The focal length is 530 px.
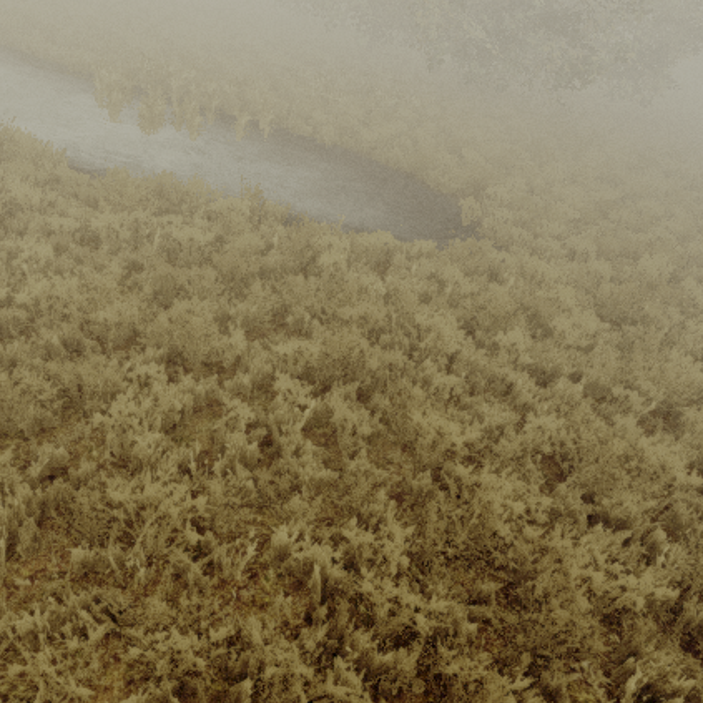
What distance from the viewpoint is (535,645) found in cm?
412

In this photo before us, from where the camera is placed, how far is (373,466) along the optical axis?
4.95 m

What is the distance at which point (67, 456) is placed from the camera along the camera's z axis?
167 inches

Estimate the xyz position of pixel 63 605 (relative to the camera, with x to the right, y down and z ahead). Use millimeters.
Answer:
(-1916, 1668, 3575)

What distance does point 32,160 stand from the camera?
24.9 feet

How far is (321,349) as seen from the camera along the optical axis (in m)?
5.74

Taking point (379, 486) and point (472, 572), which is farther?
point (379, 486)

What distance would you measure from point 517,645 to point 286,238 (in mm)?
5285

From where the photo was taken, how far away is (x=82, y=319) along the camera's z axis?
5188 mm

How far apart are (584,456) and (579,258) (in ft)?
21.3

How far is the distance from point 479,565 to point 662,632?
59.3 inches

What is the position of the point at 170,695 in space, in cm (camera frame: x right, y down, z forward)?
(-104, 194, 317)

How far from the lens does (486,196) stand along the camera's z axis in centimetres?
1228

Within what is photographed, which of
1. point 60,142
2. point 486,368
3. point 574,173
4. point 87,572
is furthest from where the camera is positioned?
point 574,173

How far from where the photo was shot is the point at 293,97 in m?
14.4

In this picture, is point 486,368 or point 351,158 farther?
point 351,158

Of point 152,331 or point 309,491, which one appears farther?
point 152,331

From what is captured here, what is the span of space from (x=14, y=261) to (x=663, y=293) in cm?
956

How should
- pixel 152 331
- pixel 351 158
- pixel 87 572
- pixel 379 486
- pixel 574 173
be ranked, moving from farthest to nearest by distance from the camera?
pixel 574 173
pixel 351 158
pixel 152 331
pixel 379 486
pixel 87 572

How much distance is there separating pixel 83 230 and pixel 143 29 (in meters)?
14.2

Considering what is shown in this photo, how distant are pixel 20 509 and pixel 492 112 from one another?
1984cm

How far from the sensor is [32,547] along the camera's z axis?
3.68 meters

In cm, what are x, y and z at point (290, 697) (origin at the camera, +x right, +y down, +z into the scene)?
(-38, 200, 332)
